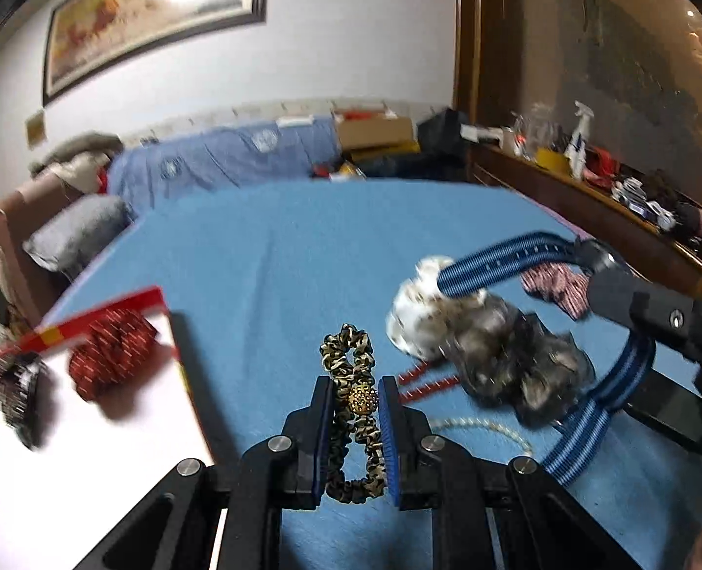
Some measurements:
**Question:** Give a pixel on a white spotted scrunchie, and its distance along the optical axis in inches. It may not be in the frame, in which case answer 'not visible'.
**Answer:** column 418, row 313, 7.6 inches

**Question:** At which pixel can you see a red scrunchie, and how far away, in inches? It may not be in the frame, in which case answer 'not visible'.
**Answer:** column 112, row 352, 6.6 inches

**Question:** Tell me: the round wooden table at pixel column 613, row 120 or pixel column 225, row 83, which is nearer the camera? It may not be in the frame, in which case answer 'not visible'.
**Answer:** not visible

